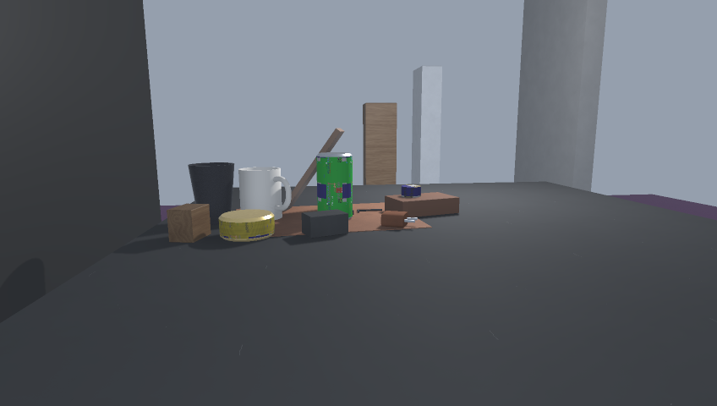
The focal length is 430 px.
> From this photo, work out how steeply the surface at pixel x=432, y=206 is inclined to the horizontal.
90°
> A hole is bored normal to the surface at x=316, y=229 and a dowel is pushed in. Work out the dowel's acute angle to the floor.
0°
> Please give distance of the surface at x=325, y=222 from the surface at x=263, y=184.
17.2 cm
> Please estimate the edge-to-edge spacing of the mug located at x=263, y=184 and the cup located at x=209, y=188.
0.9 cm
